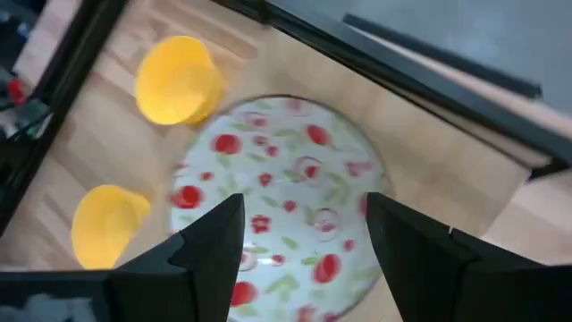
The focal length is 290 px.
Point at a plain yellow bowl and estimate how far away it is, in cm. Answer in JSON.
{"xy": [112, 210], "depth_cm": 41.6}
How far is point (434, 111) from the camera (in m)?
0.18
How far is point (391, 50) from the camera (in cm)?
16.0
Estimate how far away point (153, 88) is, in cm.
40.2
